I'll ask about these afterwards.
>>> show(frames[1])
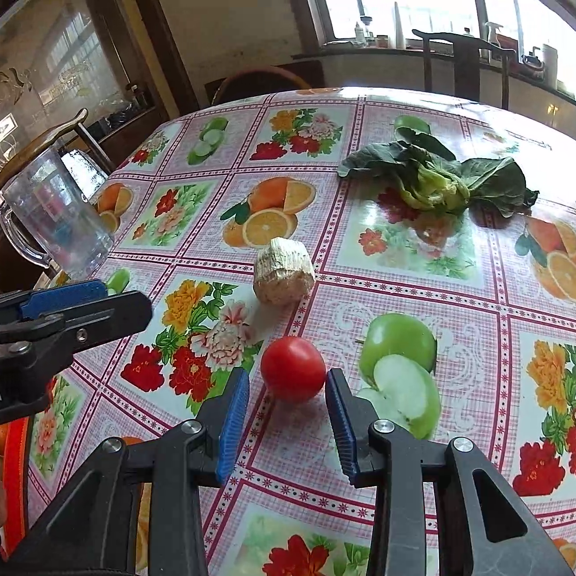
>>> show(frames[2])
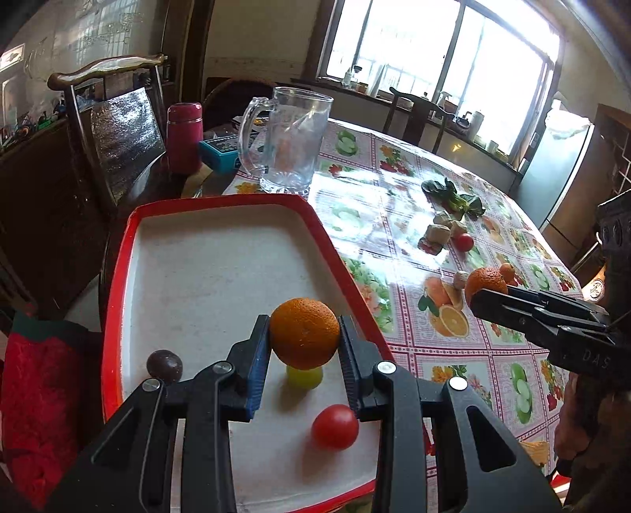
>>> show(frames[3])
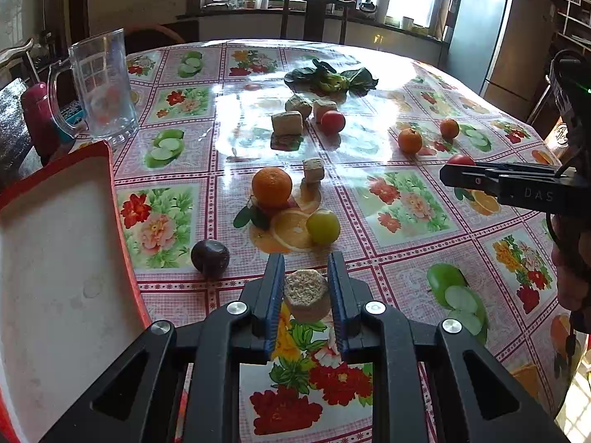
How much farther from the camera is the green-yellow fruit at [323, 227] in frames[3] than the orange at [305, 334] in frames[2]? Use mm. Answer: 90
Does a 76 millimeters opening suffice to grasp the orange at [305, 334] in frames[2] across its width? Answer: yes
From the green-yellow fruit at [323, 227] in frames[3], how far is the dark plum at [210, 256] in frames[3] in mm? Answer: 85
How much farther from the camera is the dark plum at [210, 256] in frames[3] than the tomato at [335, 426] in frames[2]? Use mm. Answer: 34
